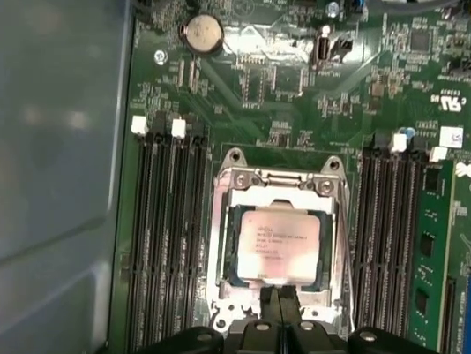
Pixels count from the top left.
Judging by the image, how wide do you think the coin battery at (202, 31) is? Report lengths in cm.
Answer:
The coin battery at (202, 31) measures 2.2 cm across.
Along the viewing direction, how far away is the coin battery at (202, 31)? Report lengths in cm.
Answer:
The depth of the coin battery at (202, 31) is 19.1 cm.
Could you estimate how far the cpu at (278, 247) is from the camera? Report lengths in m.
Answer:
The cpu at (278, 247) is at a depth of 0.189 m.
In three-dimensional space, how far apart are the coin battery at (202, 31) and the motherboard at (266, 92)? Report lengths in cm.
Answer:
Straight-line distance, the coin battery at (202, 31) to the motherboard at (266, 92): 4.8 cm.
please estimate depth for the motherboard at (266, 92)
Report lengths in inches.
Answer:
The range from the camera to the motherboard at (266, 92) is 7.8 in.
